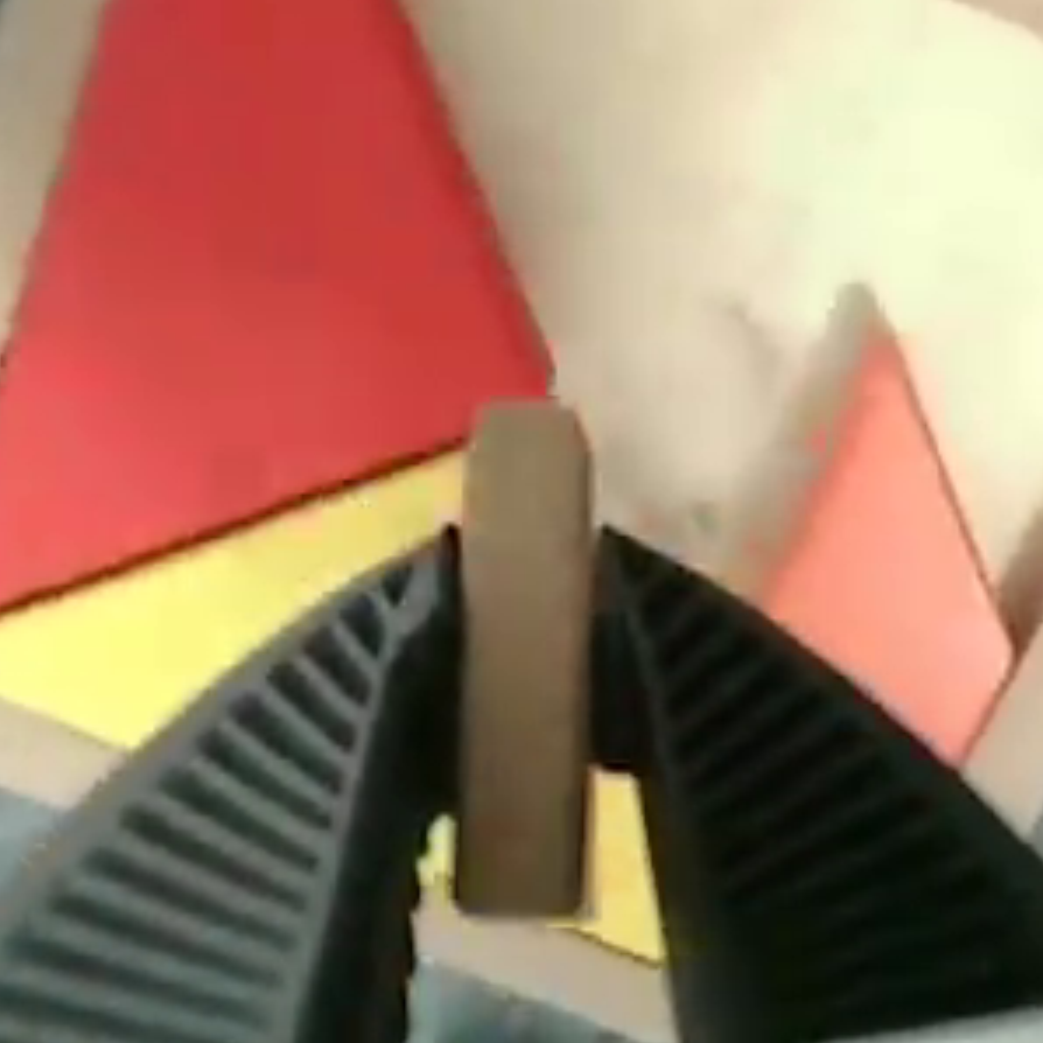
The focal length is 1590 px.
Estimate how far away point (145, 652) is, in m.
0.16
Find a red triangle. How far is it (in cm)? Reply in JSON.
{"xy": [274, 309], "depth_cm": 14.6}
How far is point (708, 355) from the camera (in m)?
0.15
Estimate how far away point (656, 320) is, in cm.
15.2
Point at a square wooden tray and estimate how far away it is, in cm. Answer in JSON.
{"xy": [764, 61], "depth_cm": 14.3}
